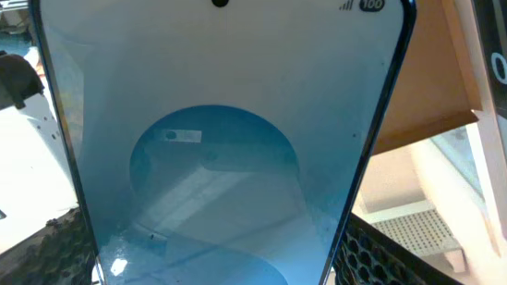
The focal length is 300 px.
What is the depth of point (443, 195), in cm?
127.4
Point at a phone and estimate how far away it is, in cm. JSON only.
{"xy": [222, 67], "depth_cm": 6.3}
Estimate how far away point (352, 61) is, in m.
0.062
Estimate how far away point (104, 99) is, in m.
0.067
